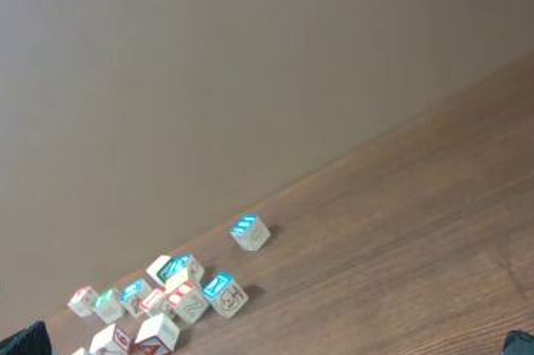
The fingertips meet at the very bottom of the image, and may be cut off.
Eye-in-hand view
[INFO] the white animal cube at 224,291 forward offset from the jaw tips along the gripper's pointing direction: 30.1 centimeters.
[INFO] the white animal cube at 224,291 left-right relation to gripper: Left.
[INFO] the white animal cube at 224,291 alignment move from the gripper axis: Left by 5.2 centimeters, down by 21.7 centimeters.
